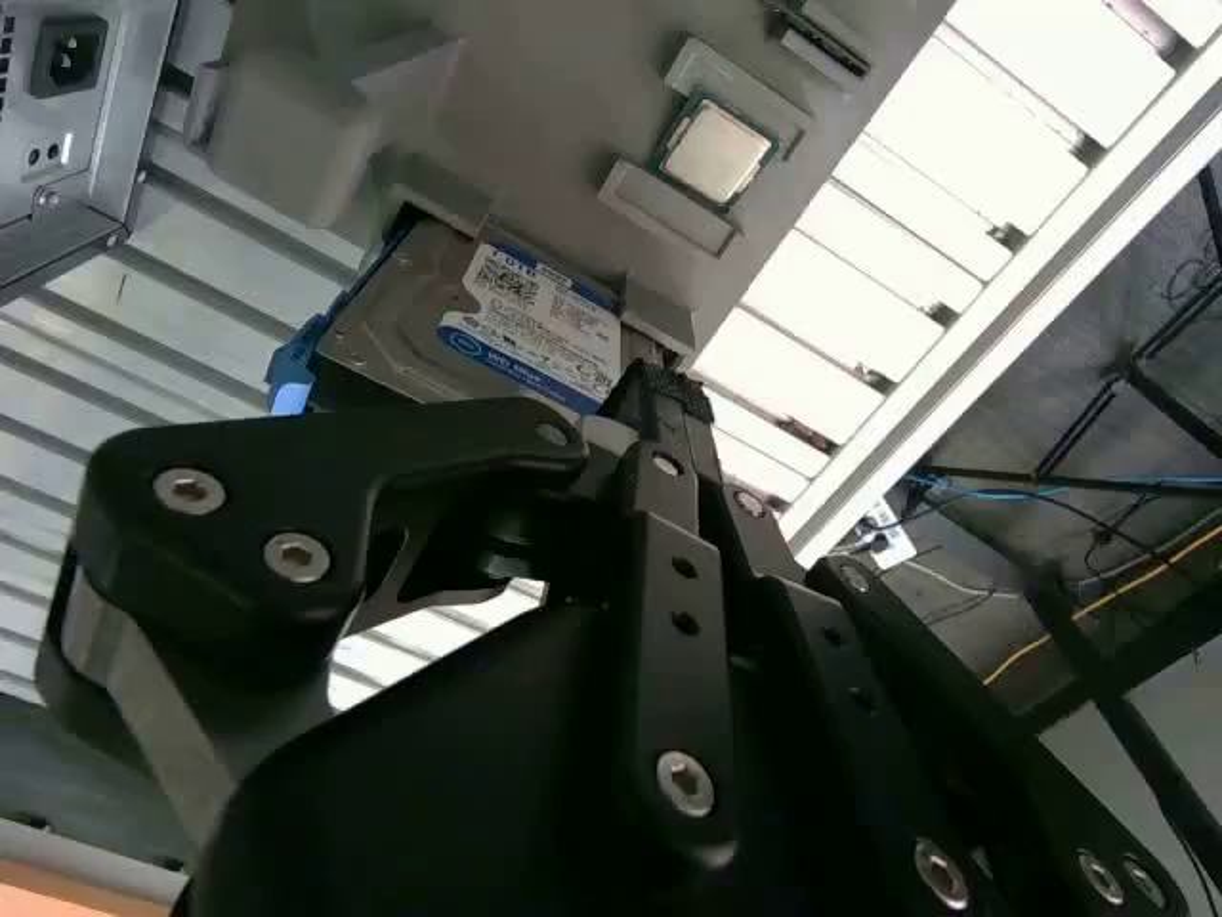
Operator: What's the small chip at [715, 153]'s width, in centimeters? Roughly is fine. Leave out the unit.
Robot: 3
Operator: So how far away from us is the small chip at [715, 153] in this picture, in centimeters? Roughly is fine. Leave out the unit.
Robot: 28
